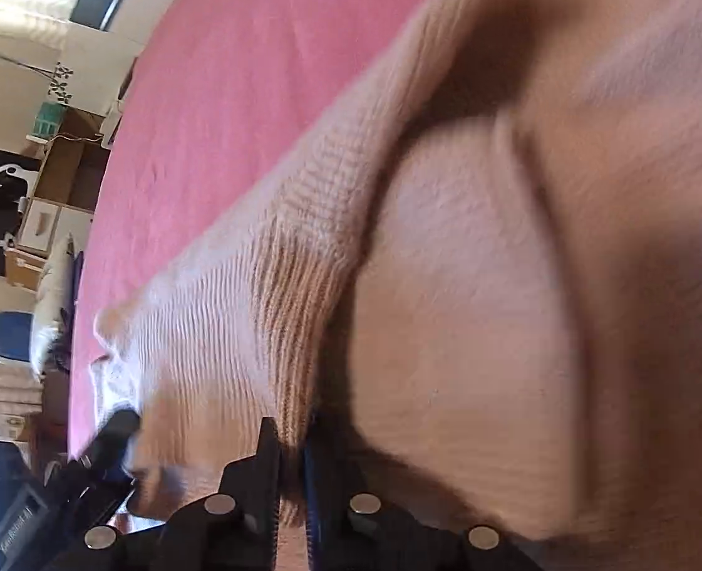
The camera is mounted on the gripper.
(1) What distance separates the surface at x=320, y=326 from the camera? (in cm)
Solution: 14.1
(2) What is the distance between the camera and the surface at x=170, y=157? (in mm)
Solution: 431
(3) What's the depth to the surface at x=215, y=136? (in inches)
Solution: 13.2
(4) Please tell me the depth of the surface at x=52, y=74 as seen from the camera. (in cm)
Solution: 128.6
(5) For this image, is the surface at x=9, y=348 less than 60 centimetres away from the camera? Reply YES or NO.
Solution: NO
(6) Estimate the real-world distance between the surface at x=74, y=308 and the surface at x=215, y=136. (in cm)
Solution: 114.9
